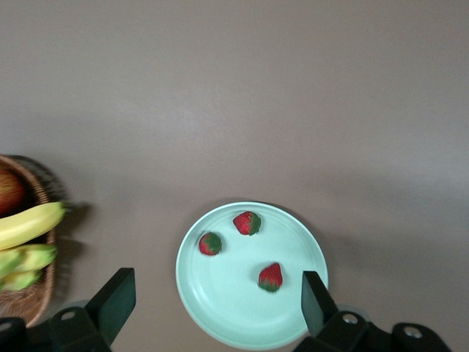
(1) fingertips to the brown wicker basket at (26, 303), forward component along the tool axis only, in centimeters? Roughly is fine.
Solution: It's 27 centimeters.
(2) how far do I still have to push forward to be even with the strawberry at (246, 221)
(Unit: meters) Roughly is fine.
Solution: Approximately 0.19 meters.
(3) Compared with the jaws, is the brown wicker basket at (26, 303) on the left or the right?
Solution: Left, no doubt.
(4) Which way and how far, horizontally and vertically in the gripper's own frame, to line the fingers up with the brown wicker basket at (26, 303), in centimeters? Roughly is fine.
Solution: Move 32 centimeters to the left and 16 centimeters down.
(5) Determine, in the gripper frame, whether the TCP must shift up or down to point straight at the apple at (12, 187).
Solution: In the gripper's own frame, the vertical direction toward the apple at (12, 187) is up.
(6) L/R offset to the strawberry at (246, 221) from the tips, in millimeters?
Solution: Looks like 22 millimeters to the right.
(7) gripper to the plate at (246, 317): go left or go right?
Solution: For the plate at (246, 317), it's right.
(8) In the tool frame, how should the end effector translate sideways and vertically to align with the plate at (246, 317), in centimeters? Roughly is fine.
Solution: The sideways and vertical offset from the gripper's axis to the plate at (246, 317) is 2 centimeters to the right and 15 centimeters down.
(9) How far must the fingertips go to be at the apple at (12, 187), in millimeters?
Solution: The apple at (12, 187) is 382 millimeters away.
